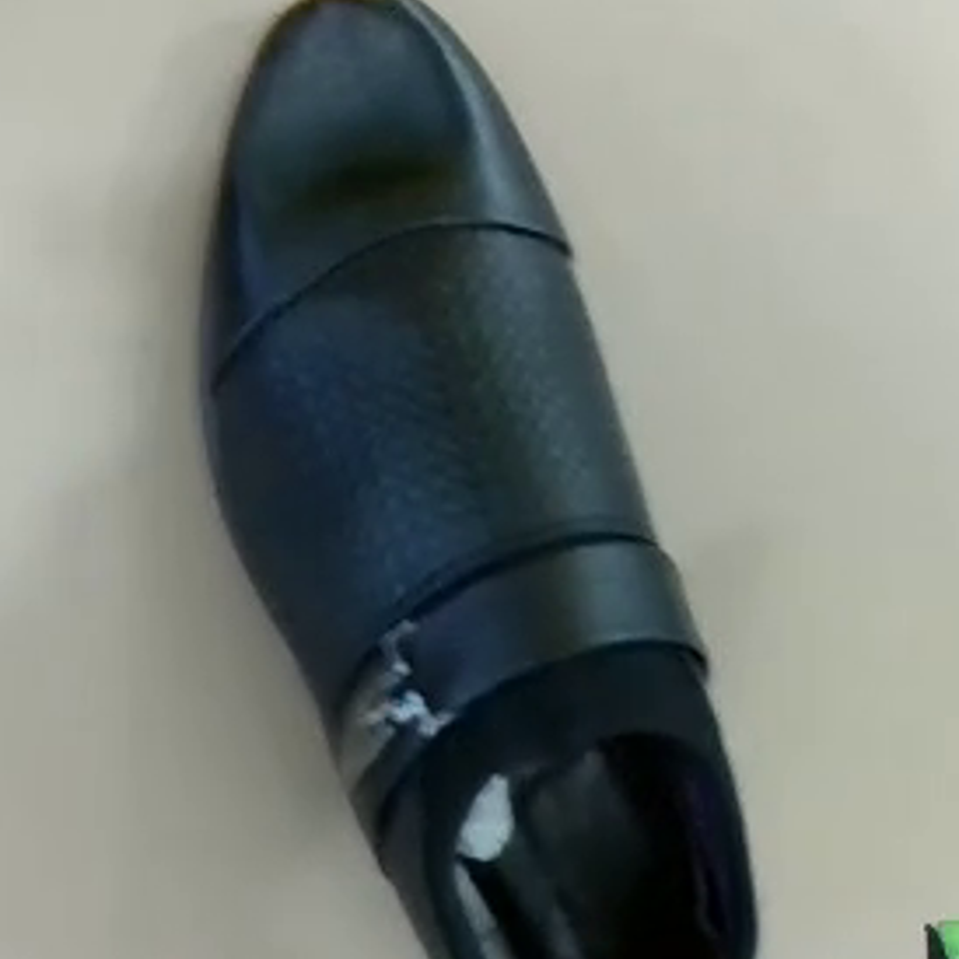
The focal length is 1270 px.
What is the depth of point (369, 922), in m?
0.340
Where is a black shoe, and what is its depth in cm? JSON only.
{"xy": [432, 502], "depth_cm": 25.7}
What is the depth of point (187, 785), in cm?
31.6
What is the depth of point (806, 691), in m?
0.369
